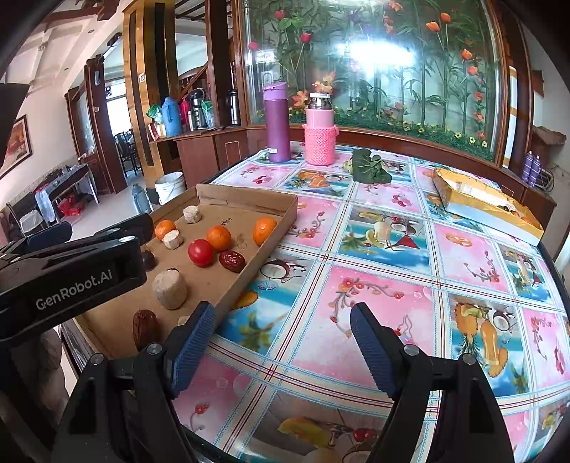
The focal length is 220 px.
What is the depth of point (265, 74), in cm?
117.3
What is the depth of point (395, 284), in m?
0.21
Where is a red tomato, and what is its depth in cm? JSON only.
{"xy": [200, 251], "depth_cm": 23.4}
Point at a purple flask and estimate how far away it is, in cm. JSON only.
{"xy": [276, 100], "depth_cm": 45.6}
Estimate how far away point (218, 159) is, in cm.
148.0
